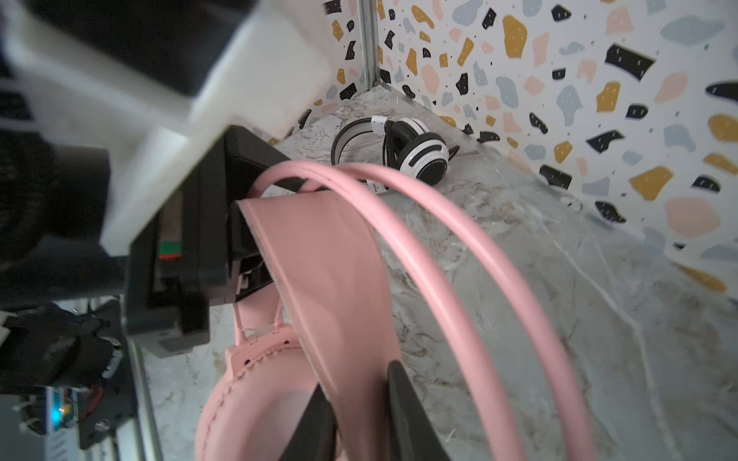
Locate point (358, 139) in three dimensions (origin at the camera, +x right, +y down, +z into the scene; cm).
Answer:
(-1.1, -19.7, 60.9)

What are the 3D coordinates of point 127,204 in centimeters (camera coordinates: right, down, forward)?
(-6.6, -0.6, 7.2)

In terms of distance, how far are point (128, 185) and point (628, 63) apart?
0.52 metres

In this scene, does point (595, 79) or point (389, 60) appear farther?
point (389, 60)

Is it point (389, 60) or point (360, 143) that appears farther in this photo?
point (389, 60)

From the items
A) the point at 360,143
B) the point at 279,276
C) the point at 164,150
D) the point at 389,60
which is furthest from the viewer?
the point at 389,60

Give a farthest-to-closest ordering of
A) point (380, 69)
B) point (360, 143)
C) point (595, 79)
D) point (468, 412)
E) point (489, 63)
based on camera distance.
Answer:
point (380, 69) → point (360, 143) → point (489, 63) → point (595, 79) → point (468, 412)

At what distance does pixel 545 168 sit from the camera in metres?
0.50

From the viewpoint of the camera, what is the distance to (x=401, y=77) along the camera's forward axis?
67.9 centimetres

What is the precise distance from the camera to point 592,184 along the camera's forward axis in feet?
1.46

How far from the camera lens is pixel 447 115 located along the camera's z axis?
62.3 centimetres

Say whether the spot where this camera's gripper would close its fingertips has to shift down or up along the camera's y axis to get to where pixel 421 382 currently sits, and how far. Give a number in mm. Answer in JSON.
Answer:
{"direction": "down", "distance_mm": 142}

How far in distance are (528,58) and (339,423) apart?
0.55 m

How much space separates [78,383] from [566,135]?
0.83 meters

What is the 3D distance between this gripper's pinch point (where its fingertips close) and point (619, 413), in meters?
0.40

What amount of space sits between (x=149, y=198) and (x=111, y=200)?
0.02 meters

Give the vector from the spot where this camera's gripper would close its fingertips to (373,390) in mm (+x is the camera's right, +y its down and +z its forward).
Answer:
(4, -2, -12)

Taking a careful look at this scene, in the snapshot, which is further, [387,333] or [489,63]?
[489,63]

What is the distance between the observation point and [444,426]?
0.32 meters

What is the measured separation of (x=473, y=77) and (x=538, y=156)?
193 mm

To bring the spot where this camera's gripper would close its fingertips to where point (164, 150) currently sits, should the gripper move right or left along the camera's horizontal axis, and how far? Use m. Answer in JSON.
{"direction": "left", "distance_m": 0.047}

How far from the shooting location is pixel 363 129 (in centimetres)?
55.4

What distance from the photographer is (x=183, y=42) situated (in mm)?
46

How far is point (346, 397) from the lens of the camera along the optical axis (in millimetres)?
74

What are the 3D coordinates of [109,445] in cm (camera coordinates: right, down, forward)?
(-34.2, 27.4, 34.7)

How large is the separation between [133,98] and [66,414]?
57.1 centimetres

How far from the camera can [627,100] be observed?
0.35 meters
